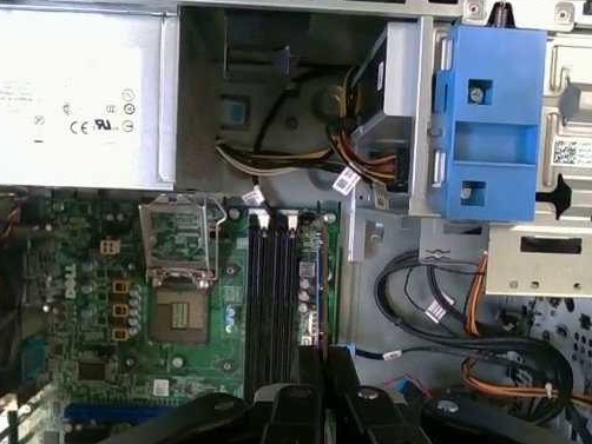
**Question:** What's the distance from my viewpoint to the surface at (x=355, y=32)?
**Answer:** That's 23.8 cm.

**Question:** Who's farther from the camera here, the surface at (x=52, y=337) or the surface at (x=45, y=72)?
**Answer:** The surface at (x=52, y=337), by depth.

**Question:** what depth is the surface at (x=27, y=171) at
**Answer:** 20.5 cm.

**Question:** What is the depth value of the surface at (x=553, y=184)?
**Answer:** The depth is 21.2 cm.

